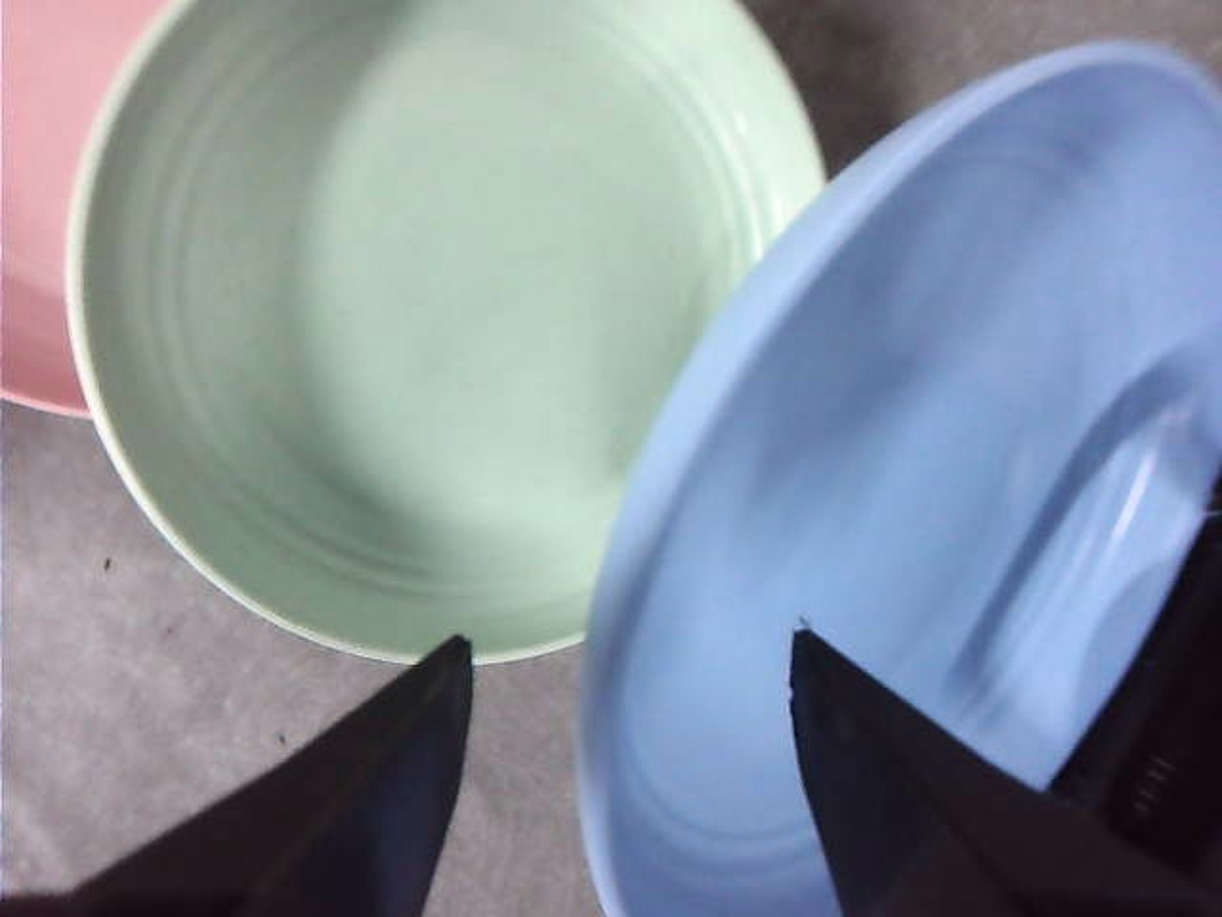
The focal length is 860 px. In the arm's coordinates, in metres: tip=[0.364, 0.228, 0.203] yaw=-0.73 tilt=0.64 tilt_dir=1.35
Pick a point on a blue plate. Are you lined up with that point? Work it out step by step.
Blue plate: pixel (936, 447)
Spot straight below the gripper: (633, 662)
Error right in the image ~ 0.043 m
Error up in the image ~ 0.044 m
Image right, in the arm's axes = (cos(yaw), sin(yaw)) = (cos(-0.73), sin(-0.73)) = (0.745, -0.667)
Image up, in the arm's axes = (-sin(yaw), cos(yaw)) = (0.667, 0.745)
Move = error right * image right + error up * image up = 0.043 * (0.745, -0.667) + 0.044 * (0.667, 0.745) = (0.061, 0.004) m
Goal = tip + move = (0.364, 0.228) + (0.061, 0.004) = (0.425, 0.232) m
Length of the move = sqrt(0.061**2 + 0.004**2) = 0.061 m
Lined up (within 0.02 m)? 0.061 >= 0.02, so no
